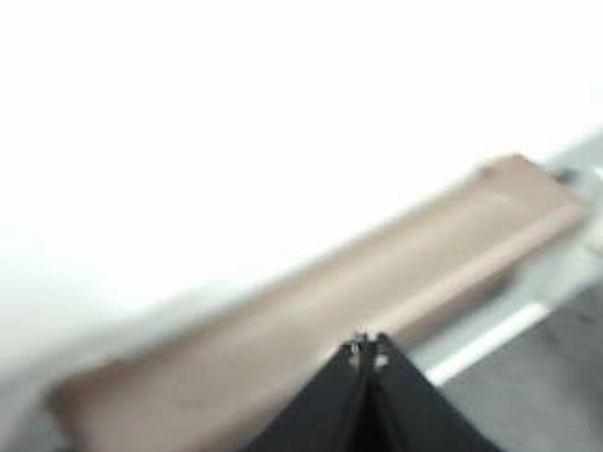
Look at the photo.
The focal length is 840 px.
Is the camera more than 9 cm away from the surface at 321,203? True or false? True
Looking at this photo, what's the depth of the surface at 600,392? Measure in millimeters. 407 mm
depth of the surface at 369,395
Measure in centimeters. 11.0 cm
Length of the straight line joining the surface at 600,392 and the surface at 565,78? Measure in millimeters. 225 mm
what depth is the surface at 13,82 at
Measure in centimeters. 21.1 cm
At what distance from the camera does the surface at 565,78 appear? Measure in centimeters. 23.3 cm
